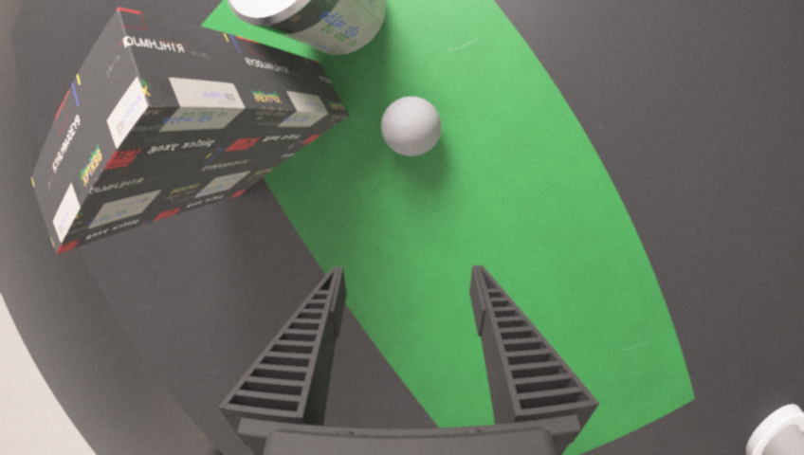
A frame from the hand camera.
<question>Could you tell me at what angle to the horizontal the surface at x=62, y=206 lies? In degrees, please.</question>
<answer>0°.</answer>
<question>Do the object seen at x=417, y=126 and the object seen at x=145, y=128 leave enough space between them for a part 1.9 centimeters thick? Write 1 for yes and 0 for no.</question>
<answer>1</answer>
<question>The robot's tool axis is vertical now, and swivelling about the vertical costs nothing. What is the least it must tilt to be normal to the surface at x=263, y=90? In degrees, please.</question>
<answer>90°.</answer>
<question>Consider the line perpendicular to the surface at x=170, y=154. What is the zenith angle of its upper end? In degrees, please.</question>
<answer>90°.</answer>
